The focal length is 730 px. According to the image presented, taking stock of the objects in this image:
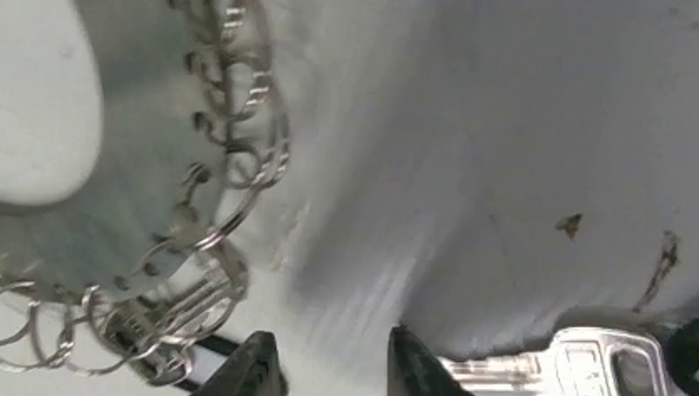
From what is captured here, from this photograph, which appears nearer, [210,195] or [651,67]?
[651,67]

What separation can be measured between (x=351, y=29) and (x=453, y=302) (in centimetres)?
5.5

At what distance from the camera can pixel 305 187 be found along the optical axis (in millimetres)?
137

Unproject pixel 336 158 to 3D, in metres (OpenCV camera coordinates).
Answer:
(-0.002, -0.007, 0.130)

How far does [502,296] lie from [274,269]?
49 millimetres

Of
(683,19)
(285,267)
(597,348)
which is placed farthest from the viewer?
(285,267)

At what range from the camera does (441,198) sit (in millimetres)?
126

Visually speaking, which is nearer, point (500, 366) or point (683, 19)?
point (683, 19)

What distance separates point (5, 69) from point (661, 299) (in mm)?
132

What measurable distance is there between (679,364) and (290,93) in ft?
0.272

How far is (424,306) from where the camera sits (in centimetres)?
14.2

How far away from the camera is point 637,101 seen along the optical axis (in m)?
0.104

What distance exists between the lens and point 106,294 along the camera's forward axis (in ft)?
0.579

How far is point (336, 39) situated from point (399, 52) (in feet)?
0.035

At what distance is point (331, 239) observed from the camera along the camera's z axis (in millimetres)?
141

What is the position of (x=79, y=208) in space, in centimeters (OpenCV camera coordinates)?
(-6.1, 0.3, 16.3)

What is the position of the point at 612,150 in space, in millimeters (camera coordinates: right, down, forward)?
(39, -7, 109)

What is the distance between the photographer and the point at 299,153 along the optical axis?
5.21 inches

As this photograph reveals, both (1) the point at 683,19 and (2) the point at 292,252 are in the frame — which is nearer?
(1) the point at 683,19

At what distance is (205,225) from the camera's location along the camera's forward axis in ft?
0.490

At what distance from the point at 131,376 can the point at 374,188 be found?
0.357ft

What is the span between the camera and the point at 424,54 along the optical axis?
0.113m

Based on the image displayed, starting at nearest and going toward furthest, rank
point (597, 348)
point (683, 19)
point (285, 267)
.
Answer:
point (683, 19)
point (597, 348)
point (285, 267)
